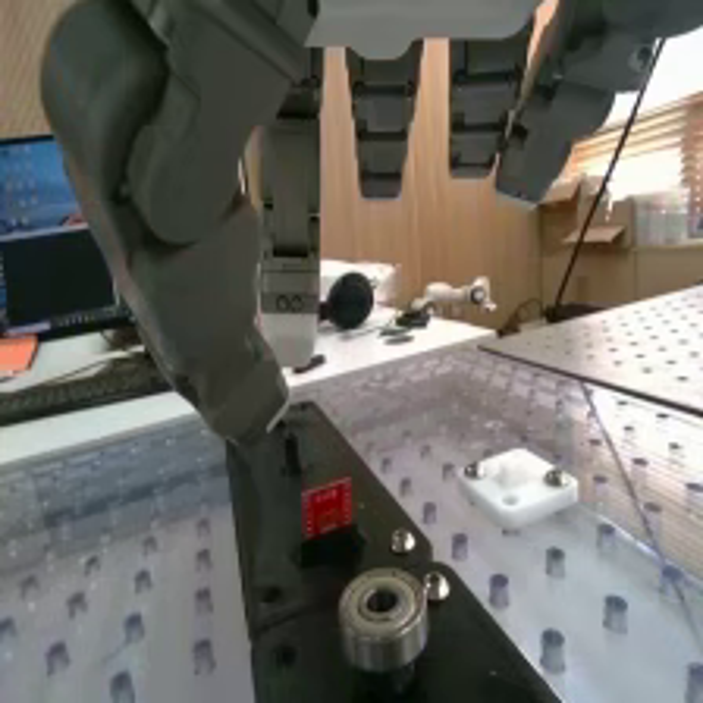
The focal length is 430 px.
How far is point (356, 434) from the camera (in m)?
0.287
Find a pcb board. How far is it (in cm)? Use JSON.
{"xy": [327, 506], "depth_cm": 16.3}
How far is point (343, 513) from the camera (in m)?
0.166
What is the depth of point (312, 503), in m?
0.160
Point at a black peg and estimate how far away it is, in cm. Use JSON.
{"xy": [293, 453], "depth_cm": 22.9}
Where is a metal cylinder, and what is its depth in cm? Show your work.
Position in the image: (384, 622)
Edge pixels: (340, 621), (428, 621)
Size in the image = 428 - 340 = 88 px
True size: about 2.2 cm
Depth = focal length * true size / size in the image = 430 * 2.2 / 88 = 10.8 cm
